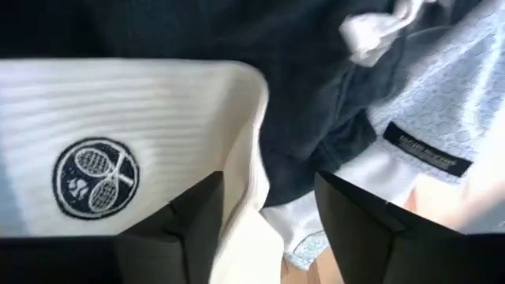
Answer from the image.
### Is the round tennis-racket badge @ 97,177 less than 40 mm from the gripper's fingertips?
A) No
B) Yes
A

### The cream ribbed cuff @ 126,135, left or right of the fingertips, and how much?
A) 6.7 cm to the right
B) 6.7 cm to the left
B

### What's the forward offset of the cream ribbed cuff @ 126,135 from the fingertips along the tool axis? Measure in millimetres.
14 mm.

